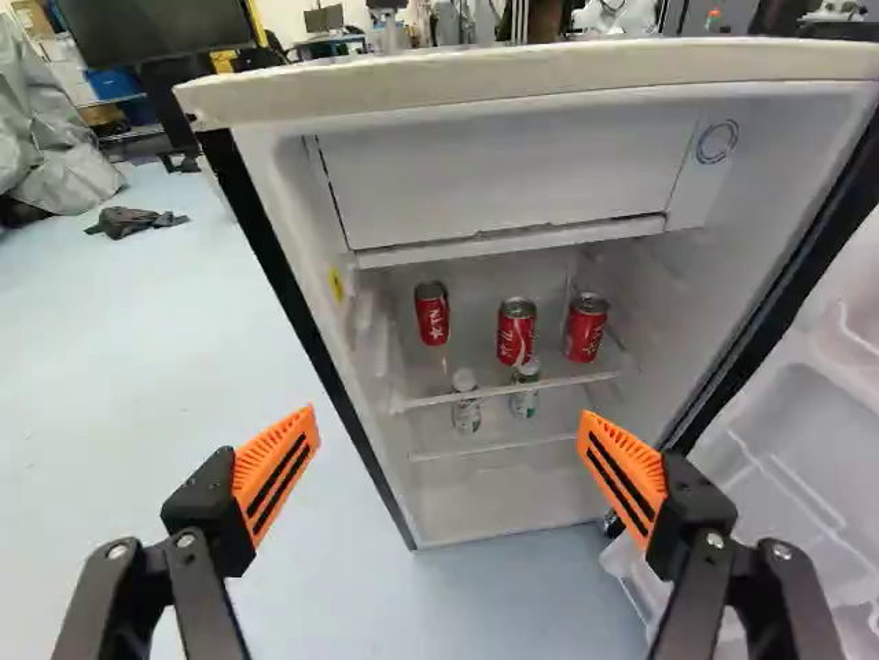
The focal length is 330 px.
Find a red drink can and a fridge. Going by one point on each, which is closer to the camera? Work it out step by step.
Red drink can: pixel (587, 312), depth ≈ 47.8 cm
Fridge: pixel (681, 179), depth ≈ 32.4 cm
Comparison: 32.4 < 47.8
Answer: fridge
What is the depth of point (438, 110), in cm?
18.8
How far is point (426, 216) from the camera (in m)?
0.312
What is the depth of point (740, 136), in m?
0.299
